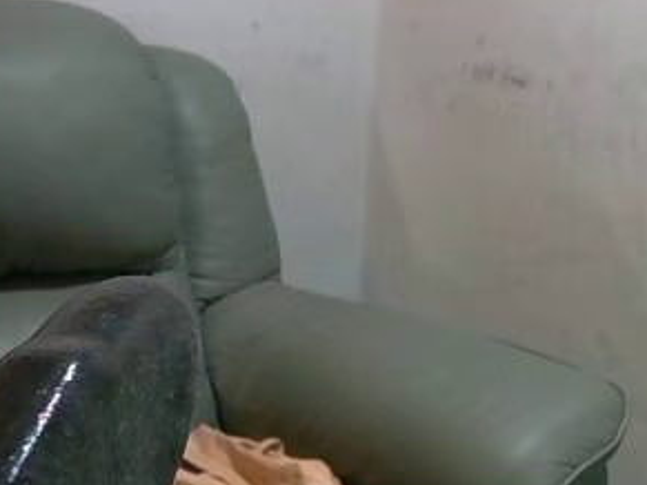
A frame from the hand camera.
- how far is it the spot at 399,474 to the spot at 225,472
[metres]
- 0.191 m.
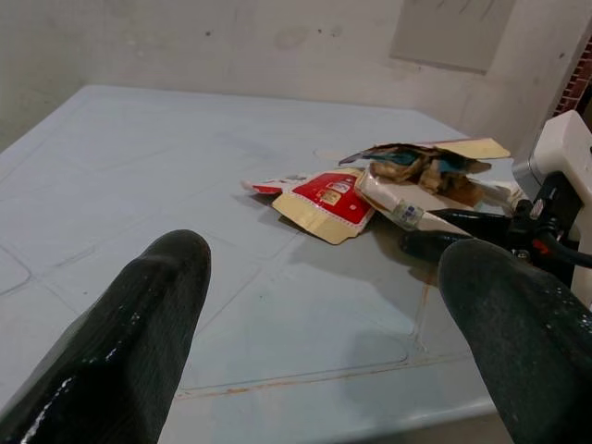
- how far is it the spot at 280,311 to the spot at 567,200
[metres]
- 0.165 m.
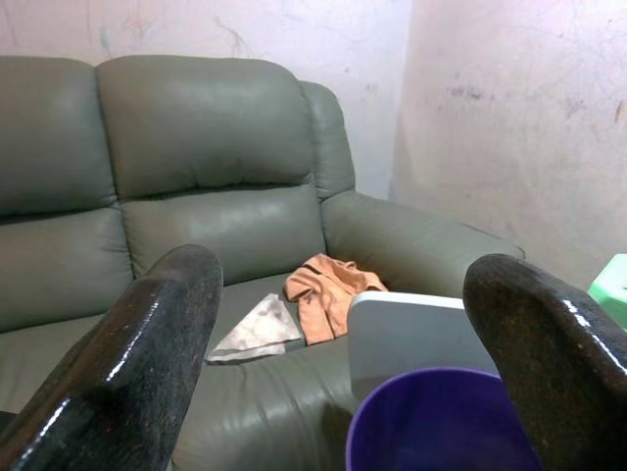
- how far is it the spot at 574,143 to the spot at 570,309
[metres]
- 1.141 m.
